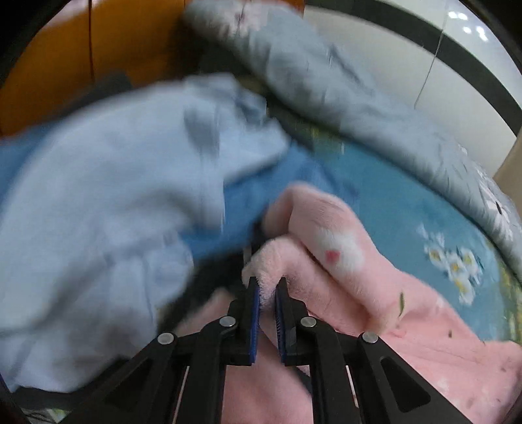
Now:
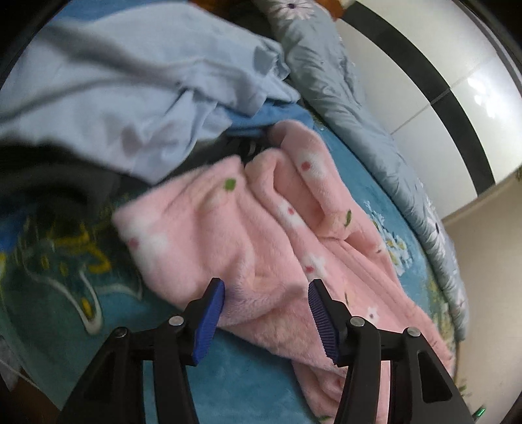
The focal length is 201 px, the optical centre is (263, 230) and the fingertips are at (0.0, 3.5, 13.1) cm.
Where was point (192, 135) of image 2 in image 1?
[149, 305]
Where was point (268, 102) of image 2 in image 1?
[245, 179]
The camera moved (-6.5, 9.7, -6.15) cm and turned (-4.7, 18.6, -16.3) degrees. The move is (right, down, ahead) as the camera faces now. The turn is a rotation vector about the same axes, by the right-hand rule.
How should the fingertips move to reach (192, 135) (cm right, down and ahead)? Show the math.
Same point in image 1: (149, 305)
Lens distortion: too large to triangulate
Depth by eye ≈ 14.8 cm
Right of the camera ≈ -6.0 cm
Down from the camera ≈ -7.9 cm
From the fingertips = (right, down, depth) − fingertips = (-6.0, -7.9, 14.8) − (0.0, 3.5, 13.1) = (-6.0, -11.4, 1.7) cm
Would the fingertips close on that exact spot? no
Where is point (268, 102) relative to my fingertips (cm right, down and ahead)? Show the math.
Same point in image 1: (245, 179)
Lens distortion: noticeable, but triangulation still works here
Without the rotation = (245, 179) rotated by (4.7, -18.6, 16.3) degrees = (194, 143)
Shift in x = 194 − 268 = -74 px
Pixels from centre = 194 − 263 = -69 px
Depth = (focal length × move right − pixels from centre × move ahead) ÷ shift = (201 × (-6.5) − (-69) × (-6.15)) ÷ (-74) = (-1306.5 − 424.35) ÷ (-74) = -1730.85 ÷ (-74) = 23.4 cm
Right of the camera ≈ 0.6 cm
Down from the camera ≈ -17.5 cm
From the fingertips = (right, down, depth) − fingertips = (0.6, -17.5, 23.4) − (0.0, 3.5, 13.1) = (0.6, -21.0, 10.3) cm
Would the fingertips close on that exact spot? no
